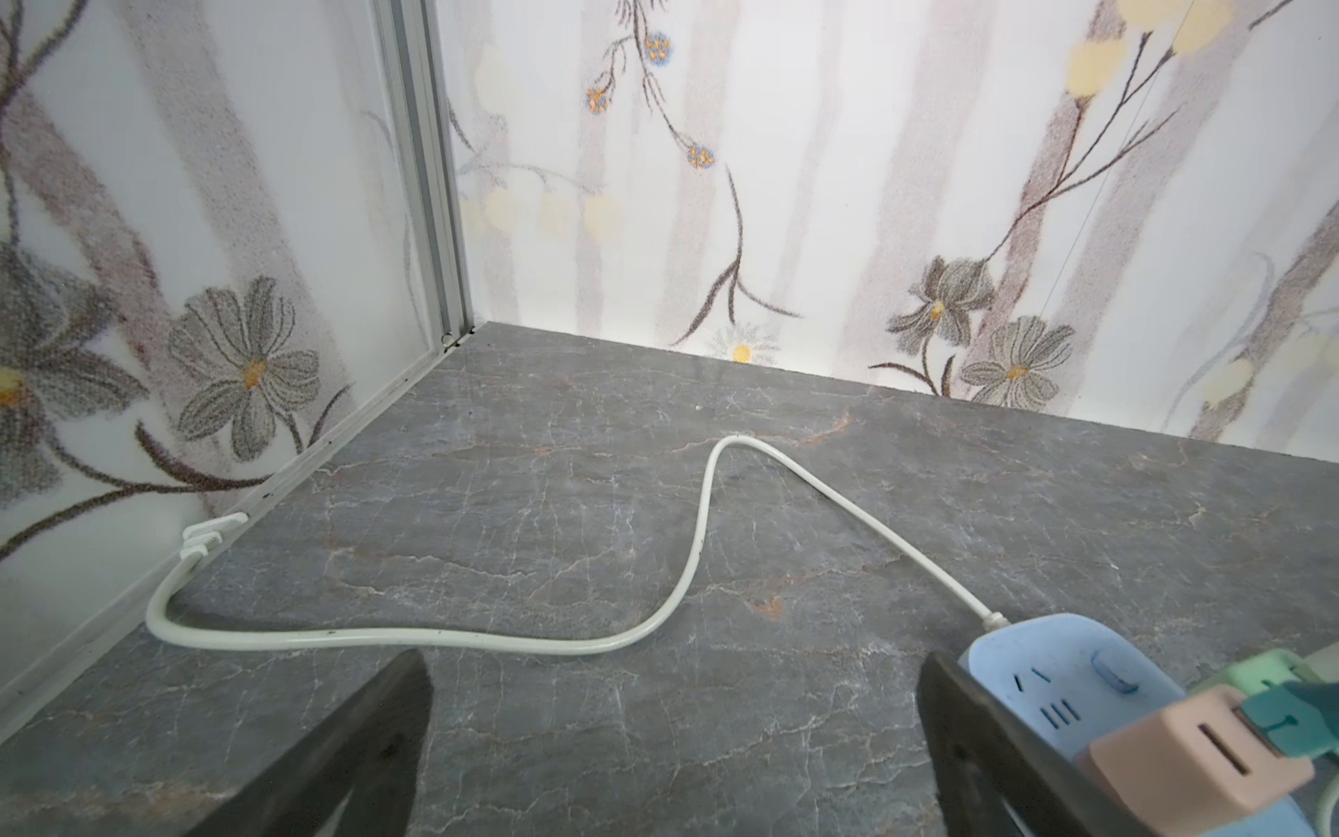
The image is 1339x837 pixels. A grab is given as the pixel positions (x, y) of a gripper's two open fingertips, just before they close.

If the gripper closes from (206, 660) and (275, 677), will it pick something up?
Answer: No

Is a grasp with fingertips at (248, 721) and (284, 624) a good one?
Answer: Yes

